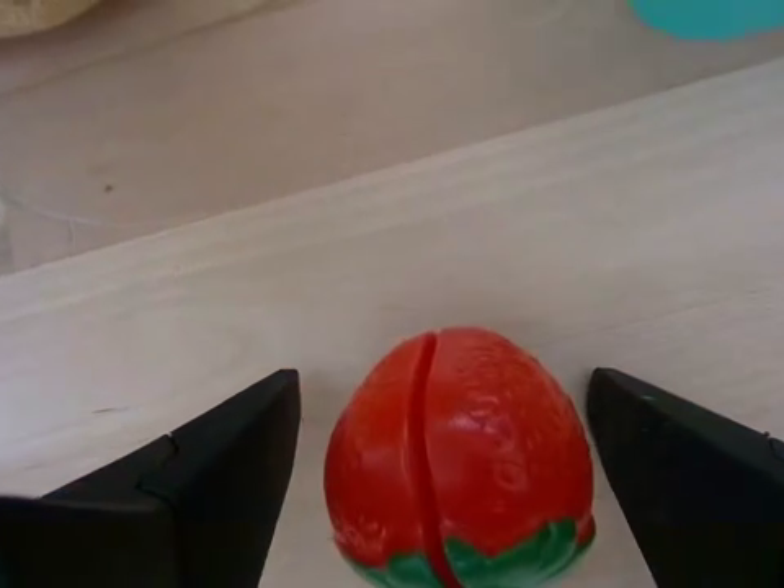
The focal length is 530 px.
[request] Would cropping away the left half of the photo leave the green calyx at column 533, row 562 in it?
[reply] yes
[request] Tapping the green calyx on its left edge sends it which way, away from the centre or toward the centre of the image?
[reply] away from the centre
